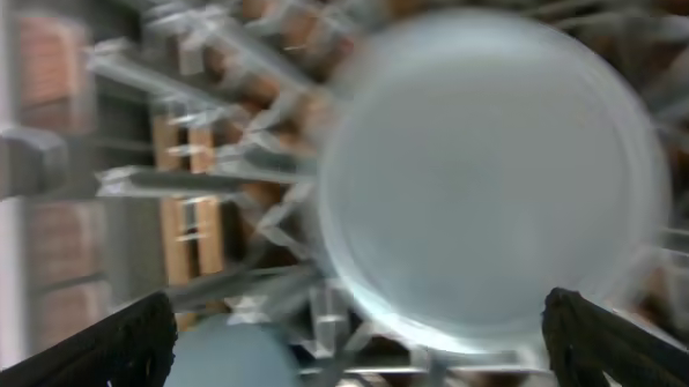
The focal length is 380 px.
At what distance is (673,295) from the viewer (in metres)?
0.154

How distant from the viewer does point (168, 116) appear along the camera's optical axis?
0.233 m

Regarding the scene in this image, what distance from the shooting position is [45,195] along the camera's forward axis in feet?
0.566

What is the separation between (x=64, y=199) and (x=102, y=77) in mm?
72

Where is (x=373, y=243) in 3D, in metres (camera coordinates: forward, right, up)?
(0.115, 0.009, -0.015)

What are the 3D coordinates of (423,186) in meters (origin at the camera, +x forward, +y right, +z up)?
(0.111, 0.024, 0.002)

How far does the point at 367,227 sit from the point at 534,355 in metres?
0.118

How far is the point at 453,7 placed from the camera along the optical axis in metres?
0.185

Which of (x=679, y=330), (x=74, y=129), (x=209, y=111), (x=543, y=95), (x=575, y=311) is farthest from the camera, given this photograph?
(x=209, y=111)

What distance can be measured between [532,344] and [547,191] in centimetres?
4.2

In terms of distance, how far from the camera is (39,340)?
0.162 m

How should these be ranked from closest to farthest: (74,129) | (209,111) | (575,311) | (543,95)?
(575,311) < (543,95) < (74,129) < (209,111)

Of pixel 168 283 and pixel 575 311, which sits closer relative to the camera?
pixel 575 311

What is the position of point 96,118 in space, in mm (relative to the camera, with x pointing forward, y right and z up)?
(201, -133, 40)

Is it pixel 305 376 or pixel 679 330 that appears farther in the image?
pixel 305 376

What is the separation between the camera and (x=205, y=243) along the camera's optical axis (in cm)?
22.0

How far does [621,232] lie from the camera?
3.80 inches

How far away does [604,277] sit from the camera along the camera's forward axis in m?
0.097

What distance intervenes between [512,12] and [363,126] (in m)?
0.119

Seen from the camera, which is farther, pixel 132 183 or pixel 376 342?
pixel 376 342

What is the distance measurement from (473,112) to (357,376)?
0.153 meters

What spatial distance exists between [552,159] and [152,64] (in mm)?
168

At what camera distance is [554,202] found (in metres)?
0.100
